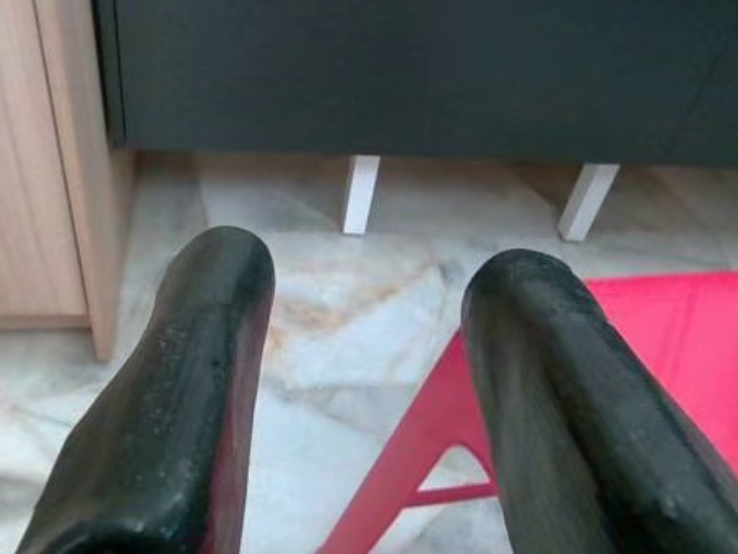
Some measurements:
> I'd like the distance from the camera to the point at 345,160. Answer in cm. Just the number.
127.0
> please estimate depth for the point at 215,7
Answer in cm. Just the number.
71.1
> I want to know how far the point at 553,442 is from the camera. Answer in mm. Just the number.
73
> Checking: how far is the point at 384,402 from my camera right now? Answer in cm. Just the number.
87.9
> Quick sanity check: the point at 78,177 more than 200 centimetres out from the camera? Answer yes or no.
no
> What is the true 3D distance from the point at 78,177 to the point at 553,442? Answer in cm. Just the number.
65.9
